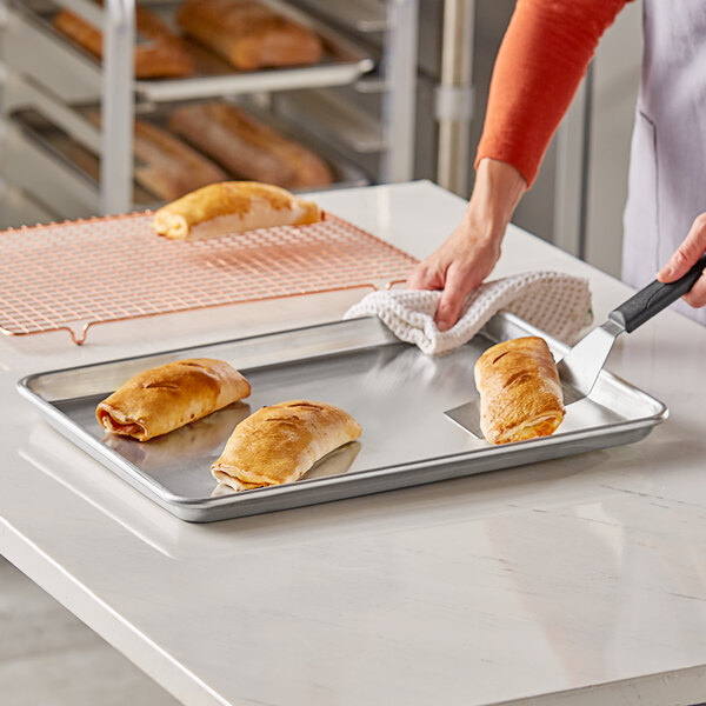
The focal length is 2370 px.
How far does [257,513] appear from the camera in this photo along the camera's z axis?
5.21ft

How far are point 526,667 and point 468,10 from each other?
3596 millimetres

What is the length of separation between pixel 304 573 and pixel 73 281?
0.89m

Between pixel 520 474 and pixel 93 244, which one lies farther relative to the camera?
pixel 93 244

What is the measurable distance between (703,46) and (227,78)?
2260 millimetres

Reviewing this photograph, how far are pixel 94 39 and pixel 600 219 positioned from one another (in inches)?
49.6

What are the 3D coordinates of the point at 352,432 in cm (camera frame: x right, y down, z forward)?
(0, 6, 172)

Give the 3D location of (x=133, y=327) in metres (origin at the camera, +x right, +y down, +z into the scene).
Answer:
(-0.21, -0.02, 2.24)

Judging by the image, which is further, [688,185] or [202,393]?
[688,185]

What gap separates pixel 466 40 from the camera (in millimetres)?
4870

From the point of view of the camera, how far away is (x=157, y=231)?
2545 mm

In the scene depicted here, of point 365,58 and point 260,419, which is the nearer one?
point 260,419

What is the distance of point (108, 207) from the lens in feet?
14.8

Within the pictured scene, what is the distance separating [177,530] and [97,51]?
3.07 metres

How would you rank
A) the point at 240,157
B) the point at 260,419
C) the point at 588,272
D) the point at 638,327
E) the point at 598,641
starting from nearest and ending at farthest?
the point at 598,641
the point at 260,419
the point at 638,327
the point at 588,272
the point at 240,157

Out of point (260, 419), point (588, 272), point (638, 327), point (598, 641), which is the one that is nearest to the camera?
point (598, 641)

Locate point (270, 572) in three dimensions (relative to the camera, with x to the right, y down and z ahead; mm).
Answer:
(-52, 137, 1478)

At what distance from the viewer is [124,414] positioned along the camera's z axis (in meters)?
1.72

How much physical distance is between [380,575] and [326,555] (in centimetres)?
5

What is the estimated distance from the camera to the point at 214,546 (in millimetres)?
1527

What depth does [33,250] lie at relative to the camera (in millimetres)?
2459

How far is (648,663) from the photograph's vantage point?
1.33 metres

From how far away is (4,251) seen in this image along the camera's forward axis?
245 cm
